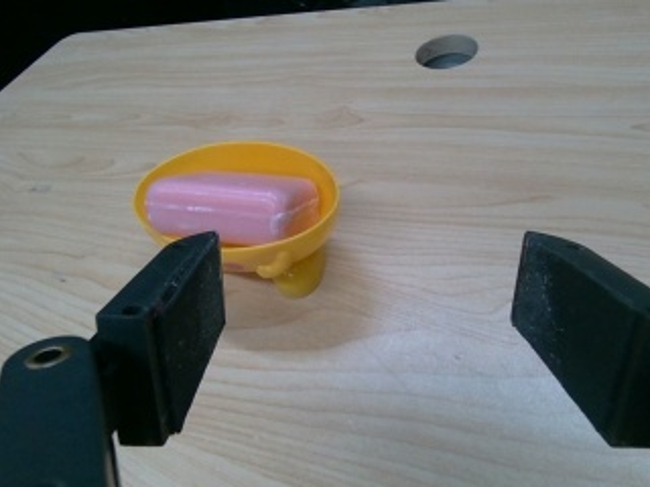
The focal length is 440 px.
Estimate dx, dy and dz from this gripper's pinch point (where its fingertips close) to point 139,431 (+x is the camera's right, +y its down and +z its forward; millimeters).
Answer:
(-41, 24, -40)

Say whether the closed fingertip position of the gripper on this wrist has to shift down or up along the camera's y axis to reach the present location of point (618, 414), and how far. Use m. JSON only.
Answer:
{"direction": "down", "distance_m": 0.022}

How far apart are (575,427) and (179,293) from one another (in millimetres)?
172

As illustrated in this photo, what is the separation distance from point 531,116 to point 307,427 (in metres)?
0.236

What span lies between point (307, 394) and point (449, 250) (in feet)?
0.352

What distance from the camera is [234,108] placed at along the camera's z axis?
389 mm

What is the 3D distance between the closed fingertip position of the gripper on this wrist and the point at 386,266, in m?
0.136

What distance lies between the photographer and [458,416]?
189 millimetres

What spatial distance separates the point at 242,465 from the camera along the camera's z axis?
202 mm

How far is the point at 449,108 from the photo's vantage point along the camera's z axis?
313 millimetres

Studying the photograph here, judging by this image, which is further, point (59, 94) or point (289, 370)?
point (59, 94)

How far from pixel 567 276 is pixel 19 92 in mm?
647

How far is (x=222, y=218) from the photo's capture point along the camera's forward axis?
20.8cm

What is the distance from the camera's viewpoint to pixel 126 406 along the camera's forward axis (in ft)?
0.234

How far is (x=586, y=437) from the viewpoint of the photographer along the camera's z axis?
0.565 ft

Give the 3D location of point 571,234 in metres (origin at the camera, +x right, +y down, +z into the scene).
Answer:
(0.129, -0.005, 0.227)

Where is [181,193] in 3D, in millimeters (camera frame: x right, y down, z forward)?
(-69, -24, 216)

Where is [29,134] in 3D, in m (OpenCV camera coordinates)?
(-0.309, -0.114, 0.463)

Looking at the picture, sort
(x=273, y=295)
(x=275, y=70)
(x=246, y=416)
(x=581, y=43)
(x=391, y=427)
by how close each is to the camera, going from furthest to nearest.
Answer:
(x=275, y=70) > (x=581, y=43) > (x=273, y=295) > (x=246, y=416) > (x=391, y=427)

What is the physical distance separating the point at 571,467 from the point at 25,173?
1.568ft

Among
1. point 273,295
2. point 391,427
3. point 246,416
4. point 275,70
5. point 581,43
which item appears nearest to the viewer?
point 391,427

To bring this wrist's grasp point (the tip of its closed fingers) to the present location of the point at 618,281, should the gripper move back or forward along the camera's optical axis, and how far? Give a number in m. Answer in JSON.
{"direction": "back", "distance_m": 0.036}

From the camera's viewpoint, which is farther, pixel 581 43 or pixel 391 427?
pixel 581 43

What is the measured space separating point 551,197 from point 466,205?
1.82 inches

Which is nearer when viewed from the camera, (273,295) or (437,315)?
(437,315)

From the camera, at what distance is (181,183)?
0.720 feet

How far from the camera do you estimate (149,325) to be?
0.069 metres
